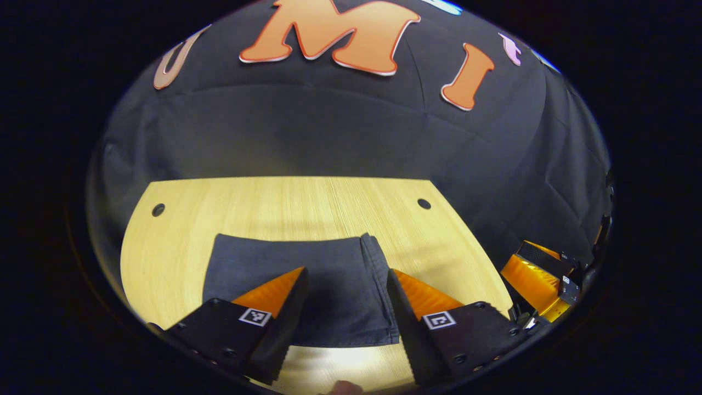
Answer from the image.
| larger camera distance the point at 295,146 or the point at 471,165 | point at 471,165 |
| measured distance the point at 253,273 to the point at 295,146 (mm) | 357 |
| lens-to-point at 293,96 distance (mm) | 314 |
| camera range to the point at 374,323 (mm) | 223 |
| distant one of the point at 242,144, the point at 253,273 | point at 242,144 |
| distance from camera to the point at 239,287 (mm) | 228 |
